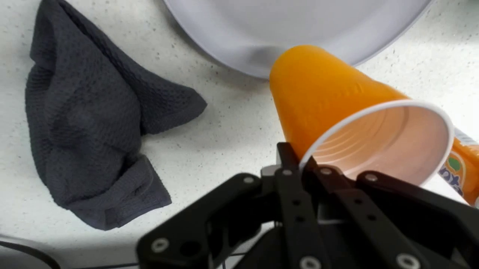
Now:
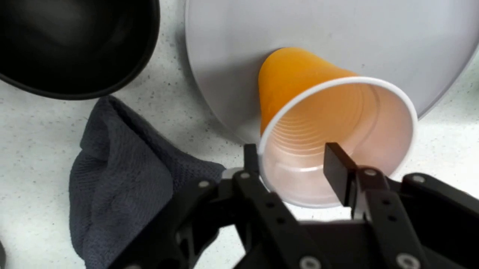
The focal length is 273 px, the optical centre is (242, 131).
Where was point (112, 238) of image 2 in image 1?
[75, 161]
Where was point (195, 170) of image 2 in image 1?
[161, 89]
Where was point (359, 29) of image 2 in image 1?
out of view
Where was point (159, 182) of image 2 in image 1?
[122, 101]
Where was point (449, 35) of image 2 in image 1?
out of view
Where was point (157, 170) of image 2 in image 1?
[119, 86]
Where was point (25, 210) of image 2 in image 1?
out of view
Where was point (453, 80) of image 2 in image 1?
out of view
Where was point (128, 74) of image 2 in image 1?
out of view
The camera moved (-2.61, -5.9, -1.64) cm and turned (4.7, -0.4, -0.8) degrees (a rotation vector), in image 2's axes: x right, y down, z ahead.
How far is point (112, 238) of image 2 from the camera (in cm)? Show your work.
Same point in image 1: (75, 161)
Lens distortion: small
With the camera's turn undone = (75, 161) rotated by (-4.7, 0.4, 0.8) degrees = (75, 181)
Shift in y = 181 - 238 = -57 px
Pixels from centre = 181 - 131 = 50 px
Depth = (focal length · move down - pixels from centre · move ahead) / shift = (273 · (-5.9) - 50 · (-1.64)) / (-57) = (-1610.7 - (-82)) / (-57) = -1528.7 / (-57) = 26.8 cm
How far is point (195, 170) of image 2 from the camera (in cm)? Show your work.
Same point in image 1: (161, 89)
Lens distortion: small
With the camera's turn undone = (161, 89) rotated by (-4.7, 0.4, 0.8) degrees = (164, 111)
Shift in y = 111 - 170 = -59 px
Pixels from centre = 111 - 131 = -20 px
Depth = (focal length · move down - pixels from centre · move ahead) / shift = (273 · (-5.9) - (-20) · (-1.64)) / (-59) = (-1610.7 - 32.8) / (-59) = -1643.5 / (-59) = 27.9 cm
